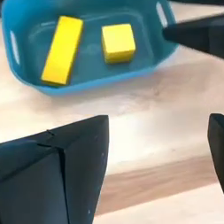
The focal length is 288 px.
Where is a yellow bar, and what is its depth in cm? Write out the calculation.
Position in the image: (63, 49)
Endpoints: (50, 47), (75, 54)
Size in pixels = √((75 − 50)² + (54 − 47)²) = 26 px
True size ≈ 2.7 cm
Depth = focal length × true size ÷ size in pixels = 288 × 2.7 ÷ 26 = 29.9 cm
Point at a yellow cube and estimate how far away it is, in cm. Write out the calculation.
Position in the image: (118, 42)
Endpoints: (116, 24), (120, 62)
Size in pixels = √((120 − 116)² + (62 − 24)²) = 38 px
True size ≈ 4.1 cm
Depth = focal length × true size ÷ size in pixels = 288 × 4.1 ÷ 38 = 31.1 cm
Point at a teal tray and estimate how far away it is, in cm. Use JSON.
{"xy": [24, 14], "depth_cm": 29.5}
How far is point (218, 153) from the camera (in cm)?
9.5
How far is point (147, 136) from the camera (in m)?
0.300
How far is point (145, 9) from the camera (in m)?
0.325
